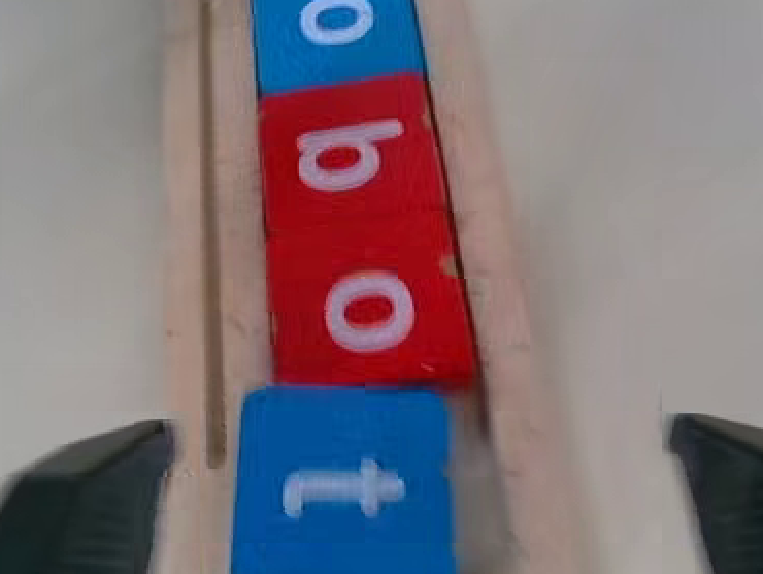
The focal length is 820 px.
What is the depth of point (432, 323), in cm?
13.9
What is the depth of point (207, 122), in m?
0.177
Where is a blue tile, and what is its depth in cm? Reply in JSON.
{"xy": [337, 25], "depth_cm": 17.3}
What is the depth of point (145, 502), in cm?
8.9
